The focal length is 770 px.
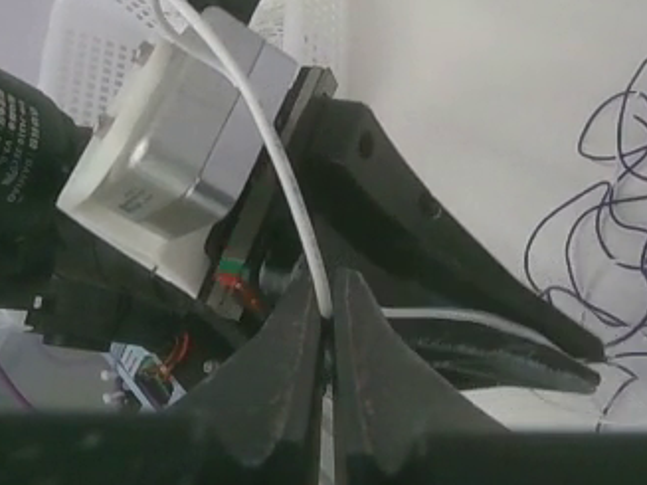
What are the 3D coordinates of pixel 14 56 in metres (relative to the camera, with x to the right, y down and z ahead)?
(-0.327, -0.197, 0.808)

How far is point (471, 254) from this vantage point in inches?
9.48

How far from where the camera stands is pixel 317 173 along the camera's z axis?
0.704ft

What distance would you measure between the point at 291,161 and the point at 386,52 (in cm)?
40.1

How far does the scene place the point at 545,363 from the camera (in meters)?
0.249

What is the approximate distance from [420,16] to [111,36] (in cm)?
36.8

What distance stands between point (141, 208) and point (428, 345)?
101 millimetres

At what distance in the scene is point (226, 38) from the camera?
0.169 meters

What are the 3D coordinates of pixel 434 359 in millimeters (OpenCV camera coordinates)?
(35, 37, 246)

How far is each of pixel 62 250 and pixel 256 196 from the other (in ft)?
0.308

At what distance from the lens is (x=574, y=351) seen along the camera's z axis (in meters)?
0.252

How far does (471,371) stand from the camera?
0.253 meters

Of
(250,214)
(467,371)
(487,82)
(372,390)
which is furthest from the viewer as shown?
(487,82)

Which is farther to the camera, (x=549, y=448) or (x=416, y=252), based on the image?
(x=416, y=252)

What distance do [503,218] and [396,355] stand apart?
40.6 cm

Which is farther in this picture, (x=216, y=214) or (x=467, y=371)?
(x=467, y=371)

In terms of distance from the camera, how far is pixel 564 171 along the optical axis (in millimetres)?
468

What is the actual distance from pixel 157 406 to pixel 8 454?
67.3 centimetres

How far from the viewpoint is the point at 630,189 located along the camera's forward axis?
438 millimetres

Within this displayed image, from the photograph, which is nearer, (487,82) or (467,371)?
(467,371)

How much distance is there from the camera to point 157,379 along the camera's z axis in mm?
689

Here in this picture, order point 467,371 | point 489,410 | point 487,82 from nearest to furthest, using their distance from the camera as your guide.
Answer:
point 467,371, point 489,410, point 487,82

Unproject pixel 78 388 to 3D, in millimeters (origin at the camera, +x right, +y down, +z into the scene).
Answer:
(-241, 143, 769)
